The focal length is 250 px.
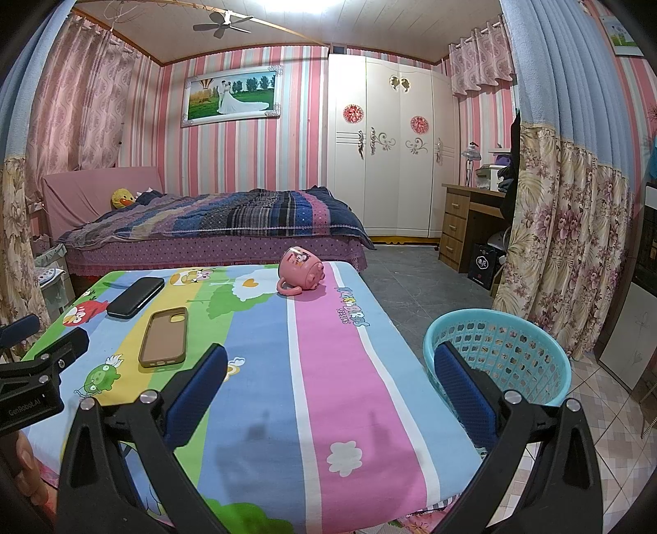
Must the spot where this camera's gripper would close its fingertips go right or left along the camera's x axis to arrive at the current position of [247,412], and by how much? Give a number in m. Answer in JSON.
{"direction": "left", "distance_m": 0.089}

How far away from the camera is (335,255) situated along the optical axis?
1268 millimetres

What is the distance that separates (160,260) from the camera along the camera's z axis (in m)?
1.175

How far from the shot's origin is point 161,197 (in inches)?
95.13

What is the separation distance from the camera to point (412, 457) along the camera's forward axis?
178 millimetres

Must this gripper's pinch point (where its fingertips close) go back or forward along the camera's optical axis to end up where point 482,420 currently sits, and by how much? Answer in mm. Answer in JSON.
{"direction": "back", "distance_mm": 68}

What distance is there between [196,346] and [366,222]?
2508 millimetres

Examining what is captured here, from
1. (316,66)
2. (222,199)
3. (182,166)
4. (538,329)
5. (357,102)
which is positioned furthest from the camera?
(182,166)

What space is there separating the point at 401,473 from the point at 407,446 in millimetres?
31

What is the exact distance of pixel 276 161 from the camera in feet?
9.514

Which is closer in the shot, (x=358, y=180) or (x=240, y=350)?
(x=240, y=350)

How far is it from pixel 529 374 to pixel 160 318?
0.670m

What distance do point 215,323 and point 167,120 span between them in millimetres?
3548

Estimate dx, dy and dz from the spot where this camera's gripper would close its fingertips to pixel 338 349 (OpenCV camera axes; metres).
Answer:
(0.011, 0.074, 0.210)

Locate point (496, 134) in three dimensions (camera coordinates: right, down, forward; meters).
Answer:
(1.676, -1.354, 1.868)

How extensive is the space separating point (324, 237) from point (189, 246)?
2.316 ft

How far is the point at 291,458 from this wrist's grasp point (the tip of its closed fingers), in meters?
0.151

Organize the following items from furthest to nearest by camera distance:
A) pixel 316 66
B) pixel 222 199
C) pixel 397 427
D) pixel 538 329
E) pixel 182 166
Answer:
pixel 182 166 → pixel 316 66 → pixel 222 199 → pixel 538 329 → pixel 397 427

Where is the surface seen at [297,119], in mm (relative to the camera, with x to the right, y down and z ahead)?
(-396, -1861, 2738)

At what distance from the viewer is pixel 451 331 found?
393mm

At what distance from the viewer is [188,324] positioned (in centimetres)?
37.1

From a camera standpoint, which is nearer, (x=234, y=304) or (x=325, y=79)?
(x=234, y=304)

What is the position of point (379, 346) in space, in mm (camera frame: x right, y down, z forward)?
(72, 110, 349)

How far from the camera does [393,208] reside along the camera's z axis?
8.704ft

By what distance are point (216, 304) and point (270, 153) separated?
2897 mm

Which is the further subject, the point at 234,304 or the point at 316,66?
the point at 316,66

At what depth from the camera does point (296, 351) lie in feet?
1.089
